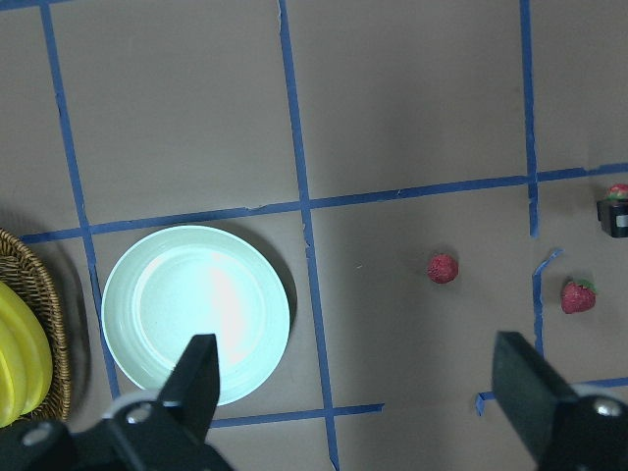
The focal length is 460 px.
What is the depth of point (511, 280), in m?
0.494
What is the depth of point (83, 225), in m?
0.491
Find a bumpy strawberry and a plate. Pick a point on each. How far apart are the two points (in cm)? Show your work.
Bumpy strawberry: pixel (579, 293), depth ≈ 46.9 cm
Plate: pixel (188, 280), depth ≈ 49.3 cm
Difference in the image plane ≈ 40.7 cm
Depth difference = 49.3 - 46.9 = 2.4 cm
Straight-line distance = sqrt(difference in the image plane^2 + depth difference^2) = sqrt(40.7^2 + 2.4^2) = 40.8 cm
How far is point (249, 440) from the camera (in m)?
0.526
